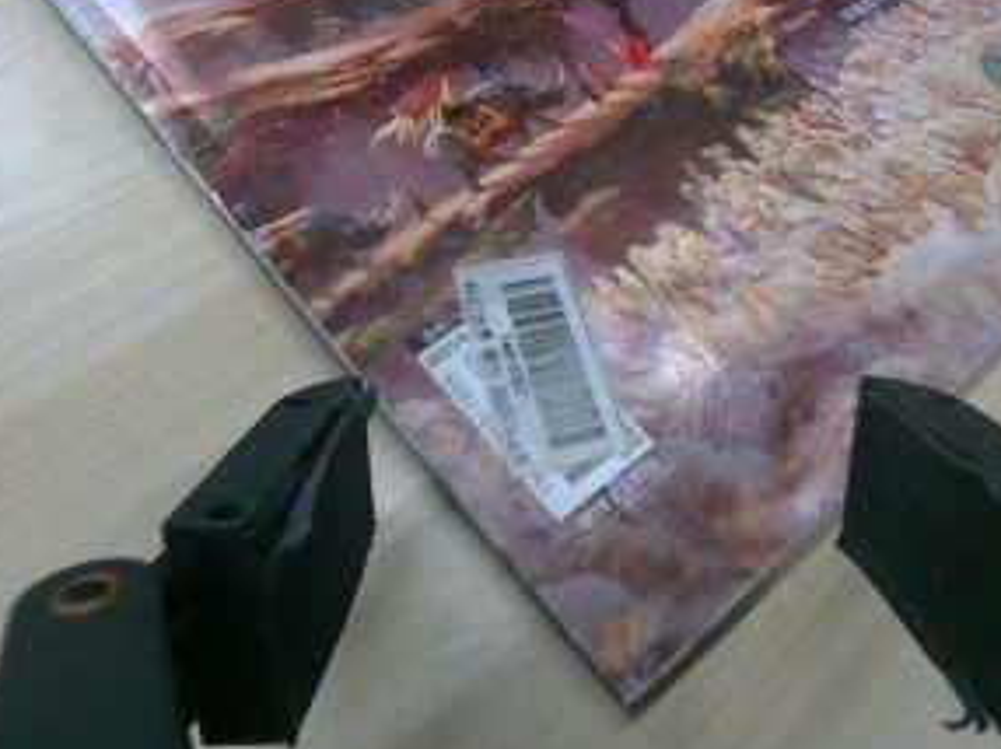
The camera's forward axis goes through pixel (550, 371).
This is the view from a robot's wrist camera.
Identify the barcode sticker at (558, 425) and give its position relative to the camera as x, y, z in cm, using the axes x forward, y left, z up. -> (11.9, -0.1, -0.8)
How is the magazine positioned relative to the camera? Give its x, y, z in cm, where the axes are x forward, y left, z up. -> (14.5, -1.6, 3.5)
